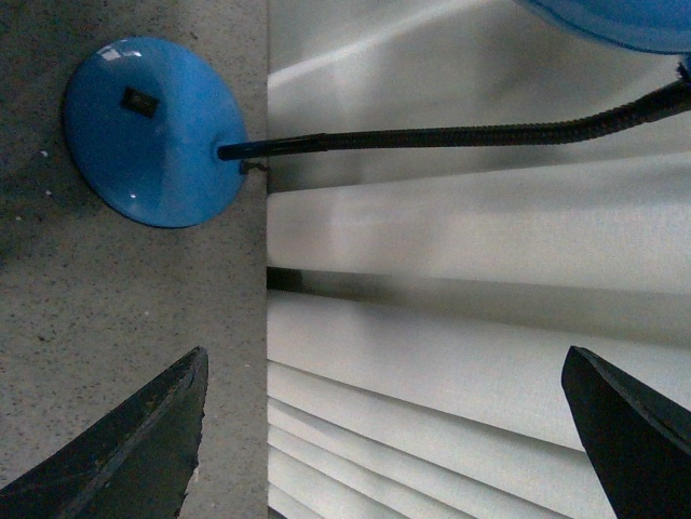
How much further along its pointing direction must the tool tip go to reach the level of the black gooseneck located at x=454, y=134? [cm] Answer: about 14.3 cm
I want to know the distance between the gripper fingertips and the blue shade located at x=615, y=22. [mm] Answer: about 104 mm
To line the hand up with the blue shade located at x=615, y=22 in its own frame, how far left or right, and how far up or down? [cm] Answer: right 6.1 cm; up 6.9 cm
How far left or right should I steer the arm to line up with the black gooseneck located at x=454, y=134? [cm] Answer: right 4.6 cm
